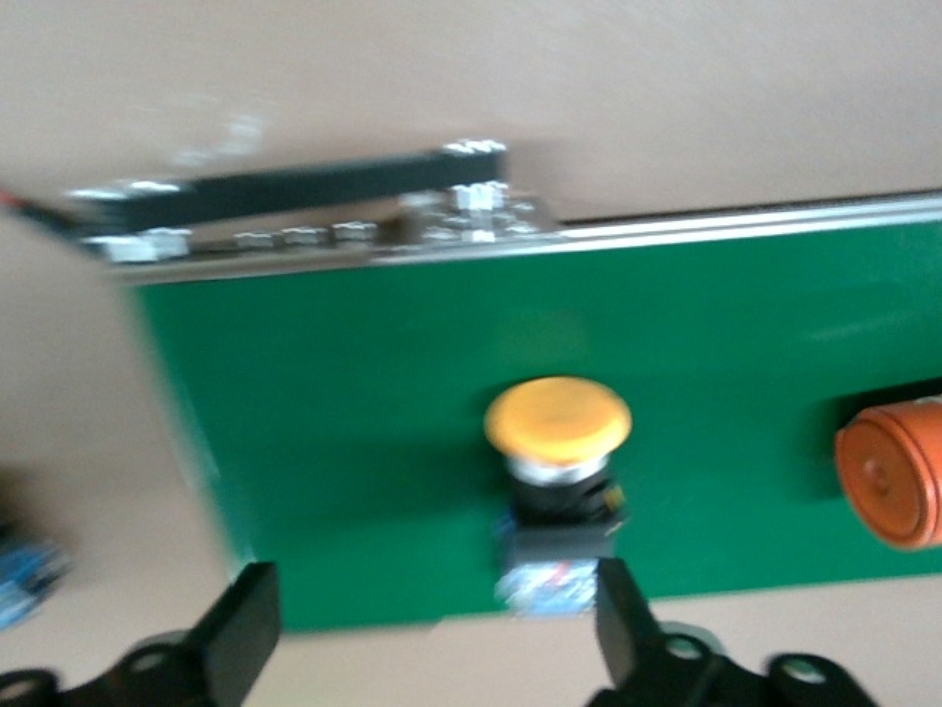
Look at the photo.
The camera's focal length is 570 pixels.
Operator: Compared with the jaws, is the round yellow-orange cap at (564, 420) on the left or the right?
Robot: Should be right.
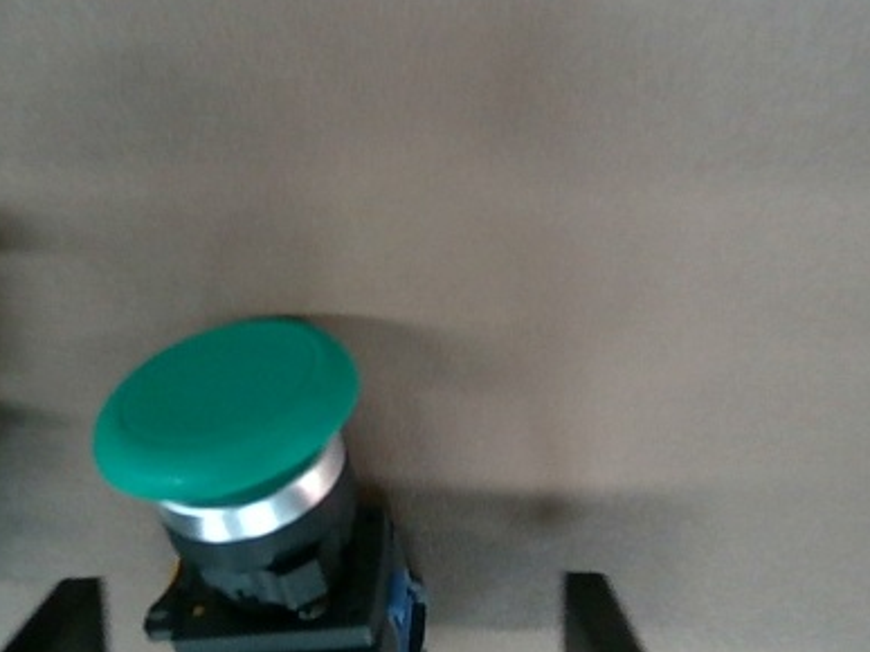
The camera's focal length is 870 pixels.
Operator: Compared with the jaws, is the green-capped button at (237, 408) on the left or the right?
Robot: Should be left.
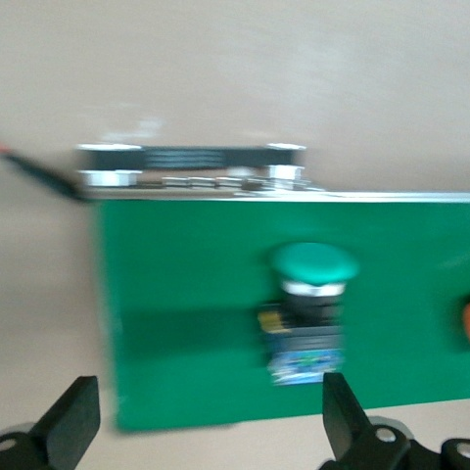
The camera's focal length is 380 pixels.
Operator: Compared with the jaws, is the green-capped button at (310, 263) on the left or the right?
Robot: Should be right.
